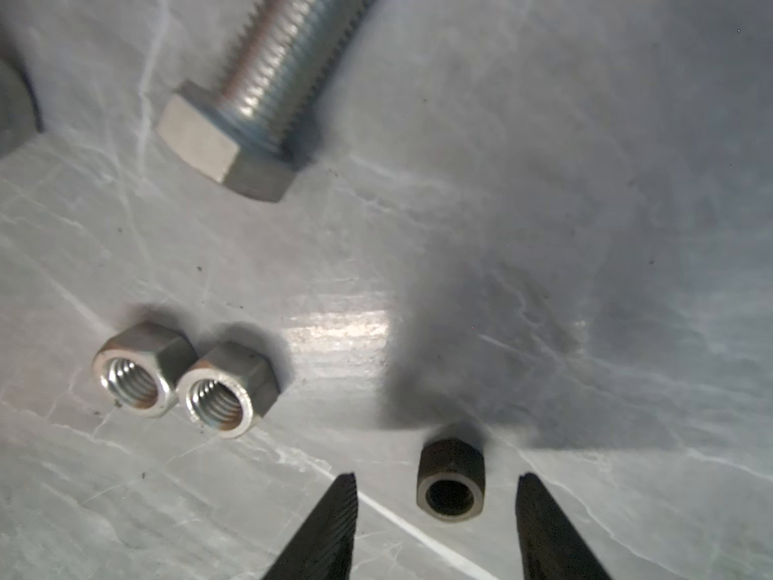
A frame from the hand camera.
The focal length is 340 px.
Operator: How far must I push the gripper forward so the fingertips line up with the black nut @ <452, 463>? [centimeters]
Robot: 0.8
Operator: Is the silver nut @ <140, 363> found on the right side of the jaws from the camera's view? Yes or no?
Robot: No
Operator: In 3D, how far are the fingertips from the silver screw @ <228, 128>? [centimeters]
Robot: 9.3
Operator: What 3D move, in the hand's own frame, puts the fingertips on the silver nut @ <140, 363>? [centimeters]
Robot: left: 8.3, up: 2.8, forward: 1.8
